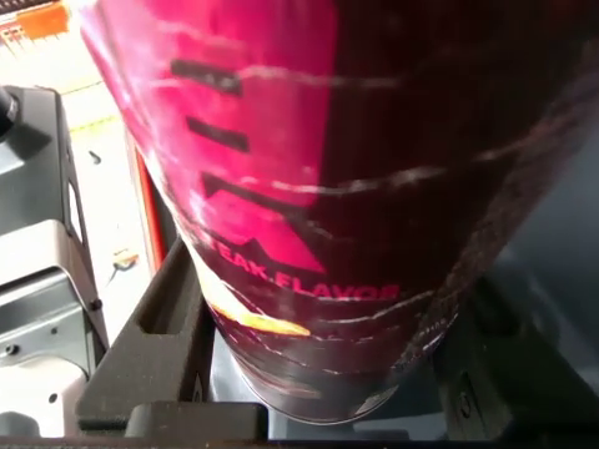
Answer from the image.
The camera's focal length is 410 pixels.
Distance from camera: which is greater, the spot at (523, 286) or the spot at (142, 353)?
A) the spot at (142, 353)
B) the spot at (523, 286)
B
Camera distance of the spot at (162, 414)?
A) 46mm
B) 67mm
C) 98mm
B
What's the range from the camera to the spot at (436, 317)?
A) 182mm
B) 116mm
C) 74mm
C
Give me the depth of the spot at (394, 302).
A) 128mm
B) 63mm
B
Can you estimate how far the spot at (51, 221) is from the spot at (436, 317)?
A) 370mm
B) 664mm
A
